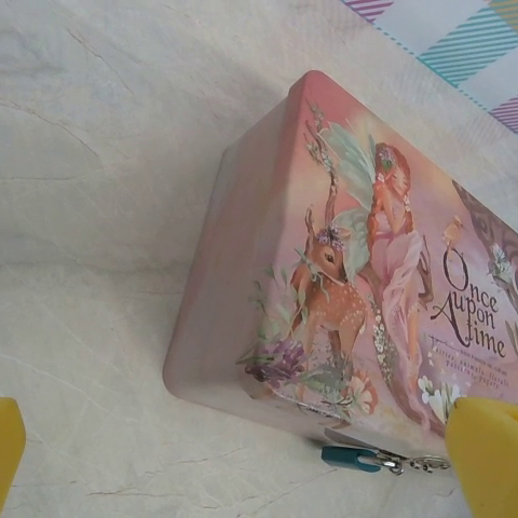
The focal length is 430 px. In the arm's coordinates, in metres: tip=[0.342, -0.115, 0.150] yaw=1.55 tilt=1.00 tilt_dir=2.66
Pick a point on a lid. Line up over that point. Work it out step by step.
Lid: at (367, 270)
Spot straight below the gripper: (69, 429)
Gap right in the picture ≈ 0.106 m
Gap up in the picture ≈ 0.071 m
Picture right, in the arm's axes = (cos(yaw), sin(yaw)) = (cos(1.55), sin(1.55)) = (0.021, 1.000)
Picture up, in the arm's axes = (-sin(yaw), cos(yaw)) = (-1.000, 0.021)
Move = gap right × picture right + gap up × picture up = 0.106 × (0.021, 1.000) + 0.071 × (-1.000, 0.021) = (-0.069, 0.107) m
Target = tip + move = (0.342, -0.115) + (-0.069, 0.107) = (0.273, -0.008) m
Distance to move = √((-0.069)² + 0.107²) = 0.127 m
Lined up before the move (within 0.02 m)? 0.127 ≥ 0.02, so no
